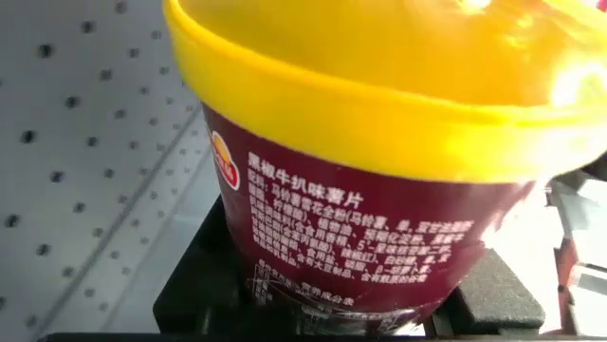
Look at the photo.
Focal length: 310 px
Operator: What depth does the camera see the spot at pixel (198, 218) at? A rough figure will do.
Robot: 26 cm
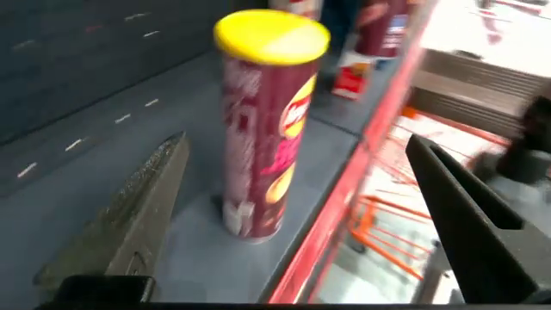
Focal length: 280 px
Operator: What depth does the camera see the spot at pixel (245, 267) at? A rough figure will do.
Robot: 26 cm
